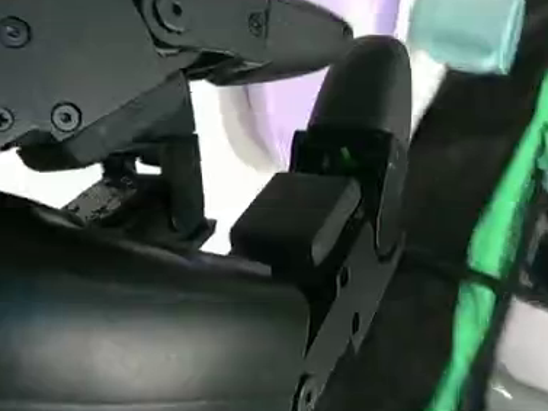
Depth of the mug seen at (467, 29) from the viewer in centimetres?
I'd say 50.8 cm.
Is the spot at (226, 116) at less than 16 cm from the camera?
Nope
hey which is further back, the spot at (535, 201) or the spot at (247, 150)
The farther one is the spot at (535, 201).
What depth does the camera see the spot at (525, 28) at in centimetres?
Roughly 98.8 cm.
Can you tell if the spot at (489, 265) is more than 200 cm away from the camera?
Nope
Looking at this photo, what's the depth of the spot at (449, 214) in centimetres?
91.8 cm, roughly.
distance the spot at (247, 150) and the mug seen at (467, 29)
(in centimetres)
About 28.3 cm apart.
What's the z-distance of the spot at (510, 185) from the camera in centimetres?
Somewhere near 94.4 cm.
